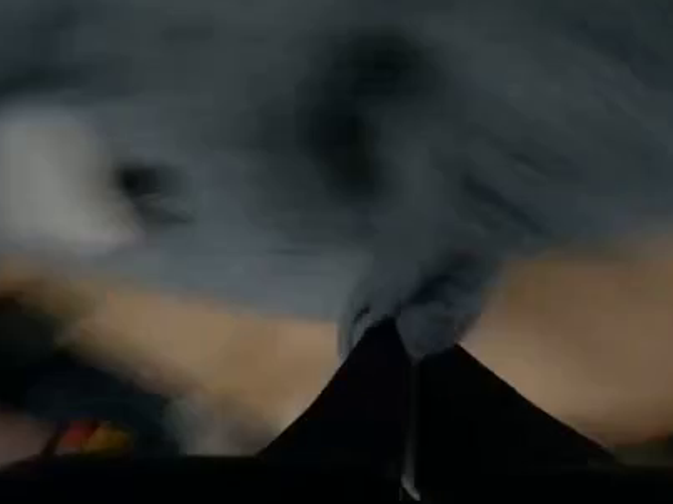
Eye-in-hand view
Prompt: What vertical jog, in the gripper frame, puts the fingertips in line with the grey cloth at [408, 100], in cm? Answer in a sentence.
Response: It's 4cm up in the gripper's frame.

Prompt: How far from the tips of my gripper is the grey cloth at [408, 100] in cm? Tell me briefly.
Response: 5cm, roughly.

